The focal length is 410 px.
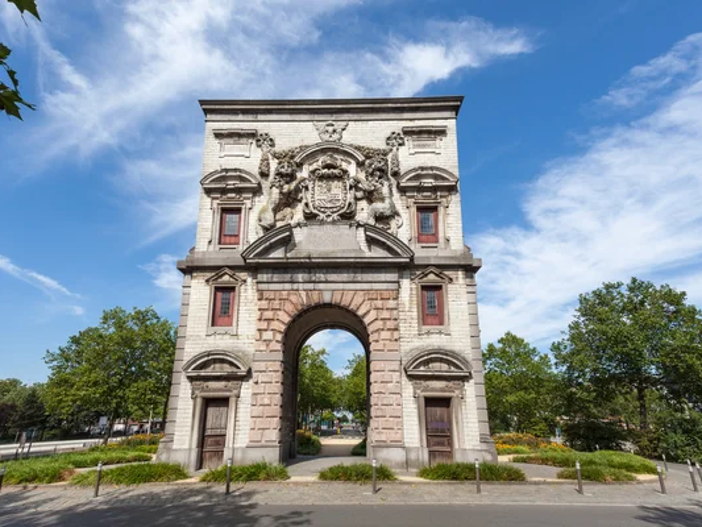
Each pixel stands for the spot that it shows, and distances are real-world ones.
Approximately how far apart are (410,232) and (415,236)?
31 centimetres

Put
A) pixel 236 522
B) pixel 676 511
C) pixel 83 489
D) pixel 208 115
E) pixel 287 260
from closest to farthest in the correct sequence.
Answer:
1. pixel 236 522
2. pixel 676 511
3. pixel 83 489
4. pixel 287 260
5. pixel 208 115

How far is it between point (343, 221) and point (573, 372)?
24256 millimetres

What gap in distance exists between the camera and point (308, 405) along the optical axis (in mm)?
46970

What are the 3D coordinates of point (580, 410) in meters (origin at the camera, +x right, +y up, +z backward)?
(17.64, -11.30, -31.93)

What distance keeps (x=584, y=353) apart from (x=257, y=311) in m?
25.7

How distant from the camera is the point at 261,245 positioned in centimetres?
1843

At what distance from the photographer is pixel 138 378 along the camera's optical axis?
35544 mm

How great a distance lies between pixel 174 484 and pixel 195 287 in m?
8.07

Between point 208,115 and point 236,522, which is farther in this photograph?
point 208,115

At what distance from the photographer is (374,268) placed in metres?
18.7

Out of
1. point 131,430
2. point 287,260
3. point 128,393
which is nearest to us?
point 287,260

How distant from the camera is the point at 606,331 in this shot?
30.4 metres

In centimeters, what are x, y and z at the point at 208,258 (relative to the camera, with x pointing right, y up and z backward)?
(-662, 22, -1900)

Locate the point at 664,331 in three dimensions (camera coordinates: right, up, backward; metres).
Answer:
(22.83, -4.93, -30.30)

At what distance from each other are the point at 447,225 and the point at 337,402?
44449 mm

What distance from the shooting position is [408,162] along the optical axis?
20857mm

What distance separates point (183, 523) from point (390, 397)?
951cm

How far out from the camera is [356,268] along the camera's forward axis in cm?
1871

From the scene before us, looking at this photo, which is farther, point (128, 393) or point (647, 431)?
point (128, 393)

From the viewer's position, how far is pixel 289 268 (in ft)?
61.3

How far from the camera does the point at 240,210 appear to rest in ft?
66.0
